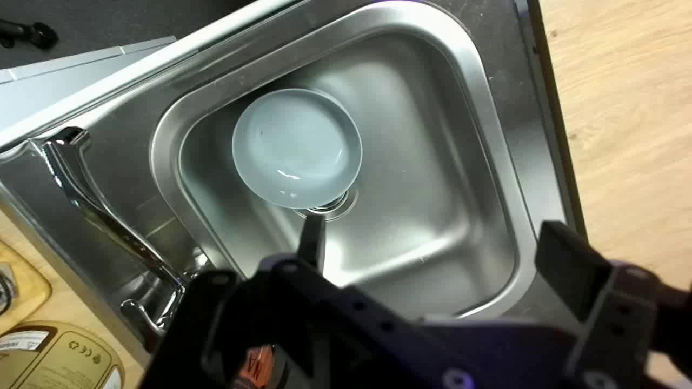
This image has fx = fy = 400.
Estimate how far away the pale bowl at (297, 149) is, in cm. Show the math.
True size ≈ 18.0 cm
Opposite edges: (232, 149), (361, 149)
Size in pixels = 361 − 232 = 129 px
Distance from the camera = focal length × true size / size in pixels = 400 × 18.0 / 129 = 55.8 cm
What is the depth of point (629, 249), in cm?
53.2
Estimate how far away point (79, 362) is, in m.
0.529
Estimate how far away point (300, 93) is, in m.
0.532
